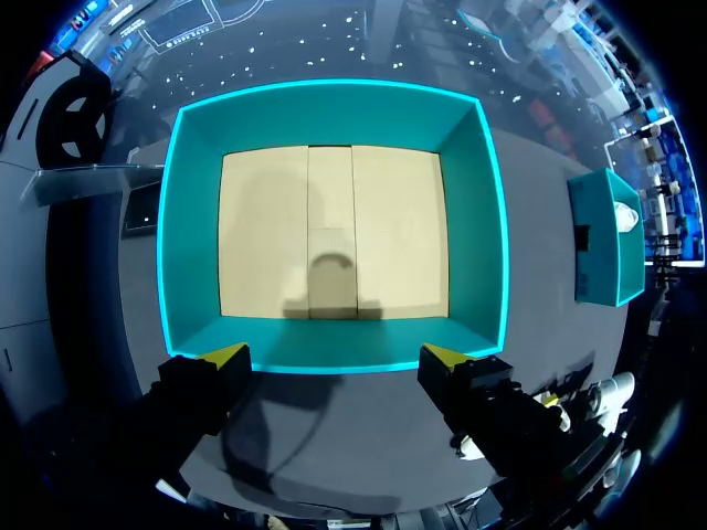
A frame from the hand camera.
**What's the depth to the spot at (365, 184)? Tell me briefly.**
It's roughly 0.330 metres from the lens.

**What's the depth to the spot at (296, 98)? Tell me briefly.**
It's roughly 0.216 metres from the lens.

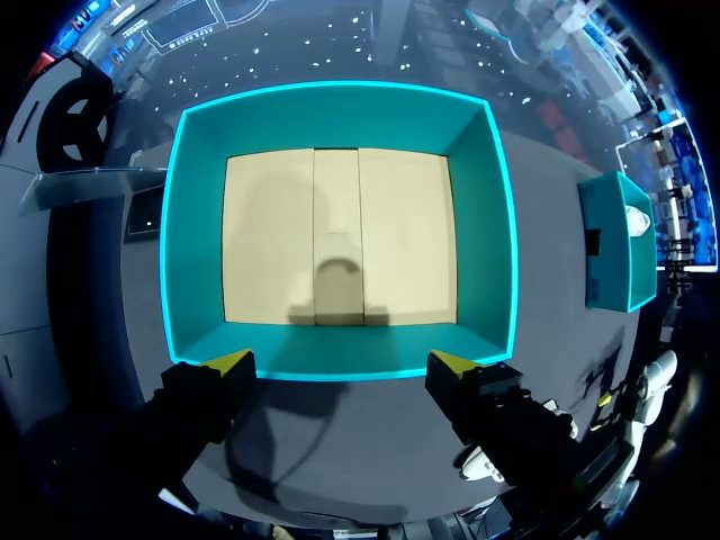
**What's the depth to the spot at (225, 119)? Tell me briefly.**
It's roughly 0.227 metres from the lens.

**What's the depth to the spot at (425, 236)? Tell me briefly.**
It's roughly 0.334 metres from the lens.

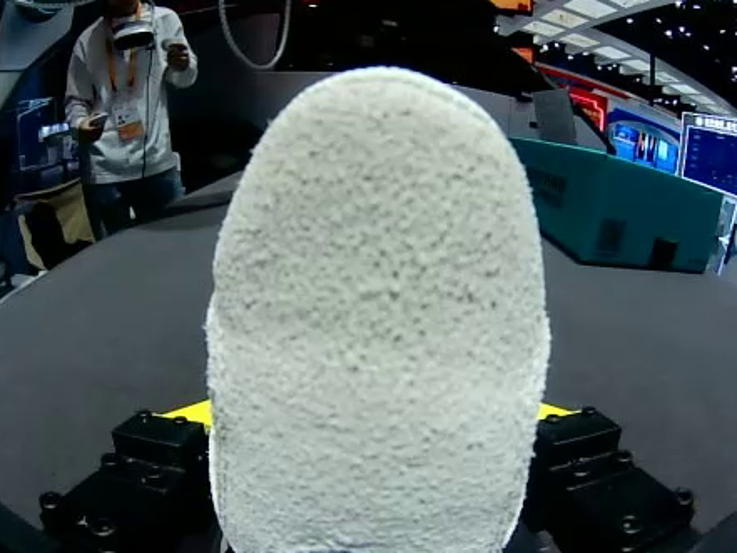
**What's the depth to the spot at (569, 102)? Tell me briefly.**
It's roughly 0.663 metres from the lens.

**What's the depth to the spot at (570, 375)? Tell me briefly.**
It's roughly 0.194 metres from the lens.

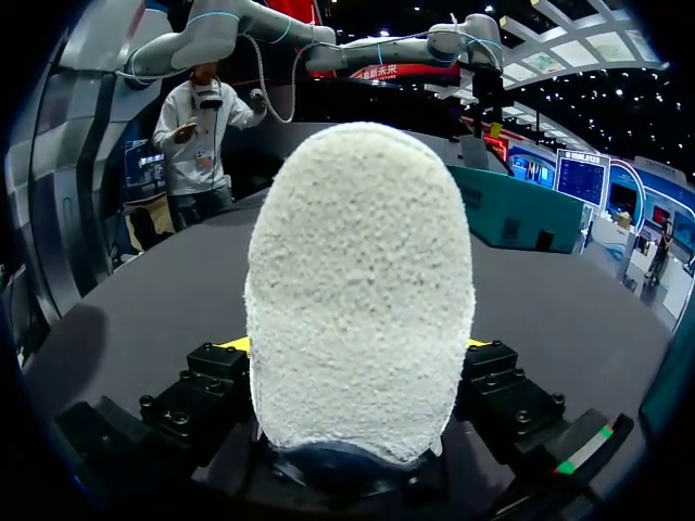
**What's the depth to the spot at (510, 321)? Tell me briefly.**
It's roughly 0.184 metres from the lens.

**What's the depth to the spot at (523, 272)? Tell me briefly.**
It's roughly 0.289 metres from the lens.

